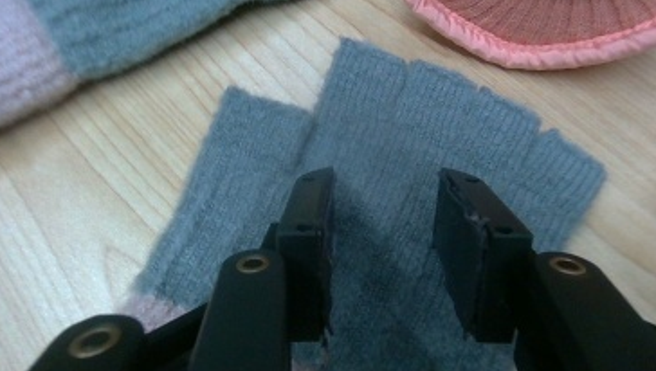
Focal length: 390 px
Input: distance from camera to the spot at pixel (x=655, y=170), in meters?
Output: 0.125 meters, roughly.
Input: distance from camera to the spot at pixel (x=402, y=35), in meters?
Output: 0.148 meters, roughly.
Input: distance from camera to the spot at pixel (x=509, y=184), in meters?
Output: 0.101 meters, roughly.
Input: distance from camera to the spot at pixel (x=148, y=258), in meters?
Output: 0.114 meters, roughly.
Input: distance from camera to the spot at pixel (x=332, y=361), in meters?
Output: 0.092 meters, roughly.
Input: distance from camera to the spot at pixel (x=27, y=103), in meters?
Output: 0.124 meters, roughly.
